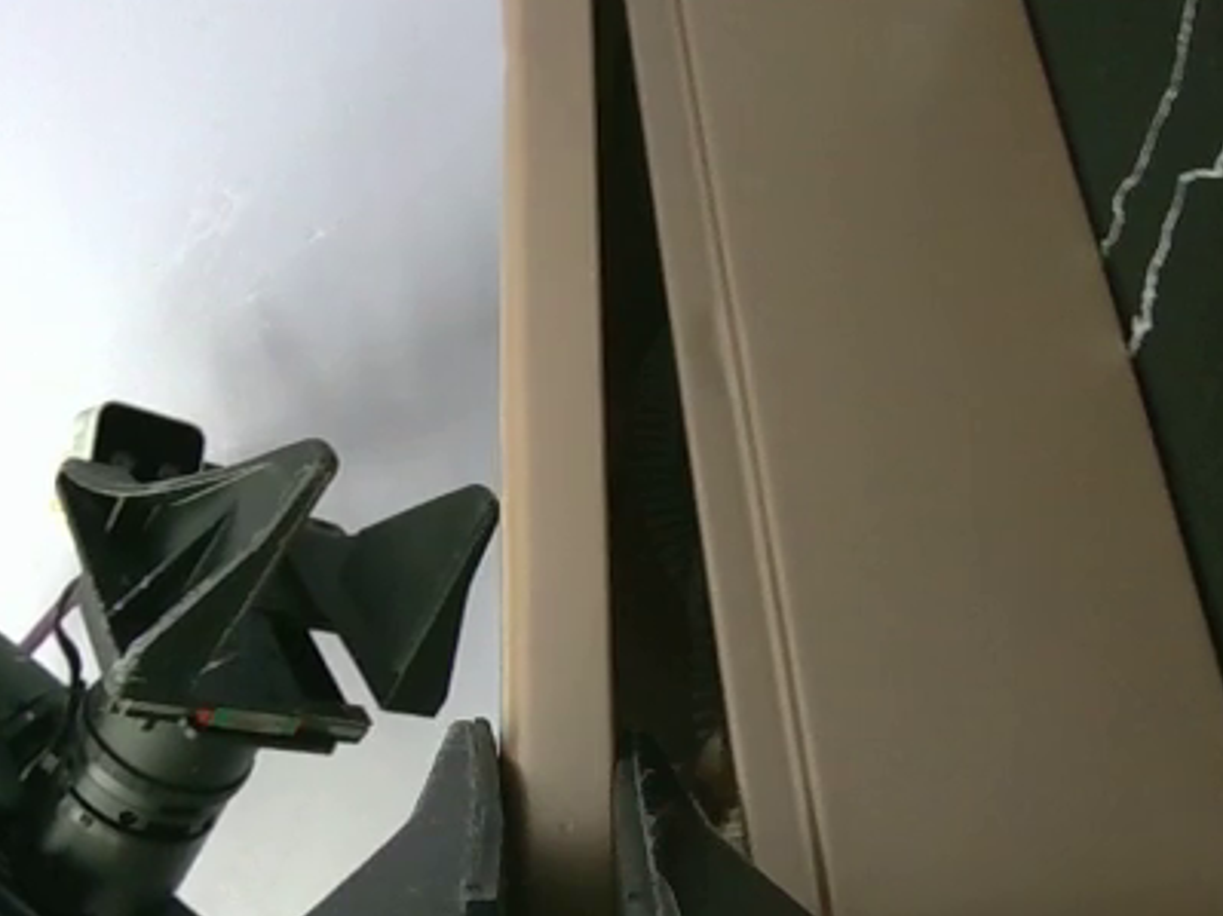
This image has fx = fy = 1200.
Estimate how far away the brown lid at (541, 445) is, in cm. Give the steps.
Real size ≈ 1.2 cm
Endpoints: (500, 446), (601, 444)
Apparent size = √((601 - 500)² + (446 - 444)²) = 101 px
Depth = focal length · real size / apparent size = 1200 · 1.2 / 101 = 14.3 cm
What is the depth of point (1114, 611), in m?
0.15
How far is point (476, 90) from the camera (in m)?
0.45
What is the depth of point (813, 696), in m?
0.14
